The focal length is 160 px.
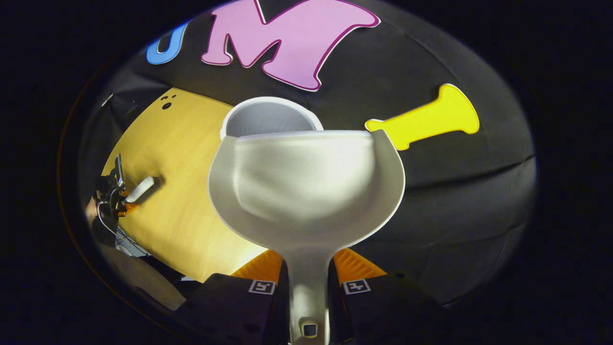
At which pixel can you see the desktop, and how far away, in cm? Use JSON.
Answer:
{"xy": [182, 191], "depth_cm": 38.6}

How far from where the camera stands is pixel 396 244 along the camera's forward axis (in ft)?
1.927

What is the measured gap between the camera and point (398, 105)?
0.239 metres

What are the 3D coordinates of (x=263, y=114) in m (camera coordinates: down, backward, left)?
(-0.190, -0.370, 0.118)

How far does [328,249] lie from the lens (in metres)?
0.109

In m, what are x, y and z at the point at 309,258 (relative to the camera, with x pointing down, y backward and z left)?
(0.071, -0.101, -0.001)

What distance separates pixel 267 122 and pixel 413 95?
14.74 inches

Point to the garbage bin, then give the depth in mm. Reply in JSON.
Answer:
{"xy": [268, 117], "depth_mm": 387}

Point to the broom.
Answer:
(141, 188)

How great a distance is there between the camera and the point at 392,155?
5.84 inches

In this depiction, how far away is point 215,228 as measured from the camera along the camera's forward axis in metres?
0.398

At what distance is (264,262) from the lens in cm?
9.7

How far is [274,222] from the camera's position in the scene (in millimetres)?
152

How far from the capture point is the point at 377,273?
0.246 feet

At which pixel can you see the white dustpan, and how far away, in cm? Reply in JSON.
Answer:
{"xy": [306, 191], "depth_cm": 16.9}

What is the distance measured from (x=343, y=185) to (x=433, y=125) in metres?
0.279

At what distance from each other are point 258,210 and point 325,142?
117 mm

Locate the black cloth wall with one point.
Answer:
(455, 191)

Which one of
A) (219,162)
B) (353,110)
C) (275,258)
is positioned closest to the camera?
(275,258)

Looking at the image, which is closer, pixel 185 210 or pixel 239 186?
pixel 239 186

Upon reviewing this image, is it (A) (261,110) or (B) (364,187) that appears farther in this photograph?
(A) (261,110)

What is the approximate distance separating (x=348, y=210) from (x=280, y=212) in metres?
0.073
